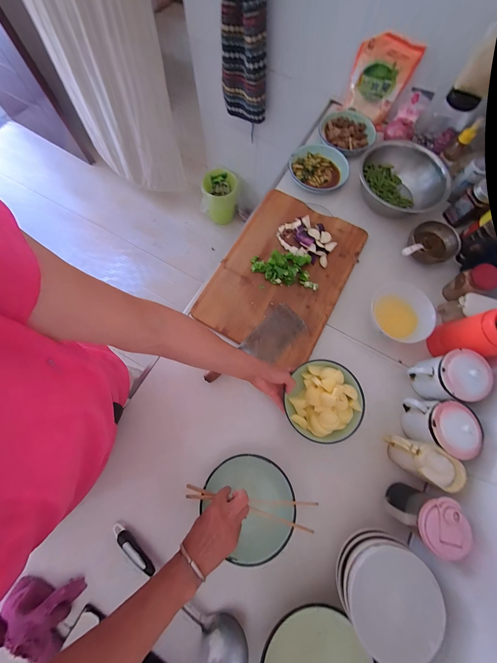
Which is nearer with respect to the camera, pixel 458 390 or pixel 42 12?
pixel 458 390

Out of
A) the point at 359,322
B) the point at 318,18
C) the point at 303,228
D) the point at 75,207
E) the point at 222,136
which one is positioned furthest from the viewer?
the point at 75,207

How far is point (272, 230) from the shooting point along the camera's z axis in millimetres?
662

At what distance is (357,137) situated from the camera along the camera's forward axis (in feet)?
2.623

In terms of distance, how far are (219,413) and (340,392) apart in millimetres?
372

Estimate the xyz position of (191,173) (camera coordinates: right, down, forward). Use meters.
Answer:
(-0.363, -1.004, 1.496)

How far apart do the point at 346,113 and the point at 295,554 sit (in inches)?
48.70

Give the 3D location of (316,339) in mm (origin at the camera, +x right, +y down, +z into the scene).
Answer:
(169, 21, 591)

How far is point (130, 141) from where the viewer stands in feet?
3.977

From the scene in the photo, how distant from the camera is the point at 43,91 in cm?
136.3

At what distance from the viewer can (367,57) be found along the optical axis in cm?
71.0

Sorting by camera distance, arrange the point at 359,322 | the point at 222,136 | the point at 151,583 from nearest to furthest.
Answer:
1. the point at 151,583
2. the point at 359,322
3. the point at 222,136

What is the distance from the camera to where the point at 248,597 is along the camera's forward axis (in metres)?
0.442

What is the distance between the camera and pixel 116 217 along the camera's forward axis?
4.796 feet

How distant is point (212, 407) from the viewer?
2.351 feet

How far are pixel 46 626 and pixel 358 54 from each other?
155.8 centimetres

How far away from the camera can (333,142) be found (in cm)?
76.6

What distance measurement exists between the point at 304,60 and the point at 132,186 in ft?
3.492

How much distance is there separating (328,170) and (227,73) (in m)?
0.562

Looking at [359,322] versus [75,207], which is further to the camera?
[75,207]

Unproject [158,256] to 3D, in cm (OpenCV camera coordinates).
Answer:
(-56.4, -46.9, 147.1)

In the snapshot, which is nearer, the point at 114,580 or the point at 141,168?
the point at 114,580

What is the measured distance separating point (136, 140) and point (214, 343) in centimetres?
139.2
